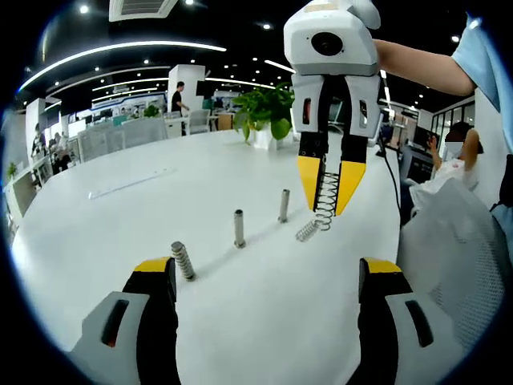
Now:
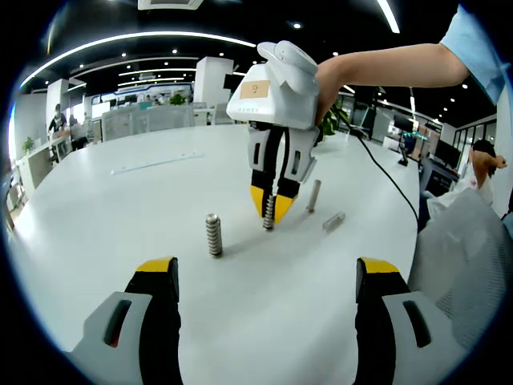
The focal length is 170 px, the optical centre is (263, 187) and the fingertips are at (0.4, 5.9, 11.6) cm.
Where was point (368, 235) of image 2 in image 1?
[349, 237]
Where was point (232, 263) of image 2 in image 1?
[207, 283]
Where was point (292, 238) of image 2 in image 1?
[266, 251]
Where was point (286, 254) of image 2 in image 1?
[262, 268]
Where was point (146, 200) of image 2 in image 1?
[124, 224]
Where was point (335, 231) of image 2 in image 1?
[311, 238]
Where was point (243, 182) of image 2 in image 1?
[216, 196]
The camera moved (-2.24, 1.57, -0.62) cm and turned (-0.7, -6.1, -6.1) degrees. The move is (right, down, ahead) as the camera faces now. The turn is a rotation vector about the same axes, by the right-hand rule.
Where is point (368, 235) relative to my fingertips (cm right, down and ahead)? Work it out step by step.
Match in image 1: (349, 237)
Lens distortion: too large to triangulate
Depth by eye: about 23.9 cm
Right of the camera: about 17.8 cm
Down from the camera: about 8.1 cm
From the fingertips = (right, down, depth) - fingertips = (17.8, 8.1, 23.9) - (0.4, 5.9, 11.6) = (17.4, 2.2, 12.3) cm
Between the fingers? no
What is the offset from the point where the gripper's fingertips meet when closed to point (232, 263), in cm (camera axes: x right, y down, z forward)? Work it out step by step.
Match in image 1: (207, 283)
Lens distortion: too large to triangulate
Depth by eye: about 18.0 cm
Right of the camera: about -3.6 cm
Down from the camera: about 8.8 cm
From the fingertips = (right, down, depth) - fingertips = (-3.6, 8.8, 18.0) - (0.4, 5.9, 11.6) = (-4.0, 2.9, 6.4) cm
Between the fingers? no
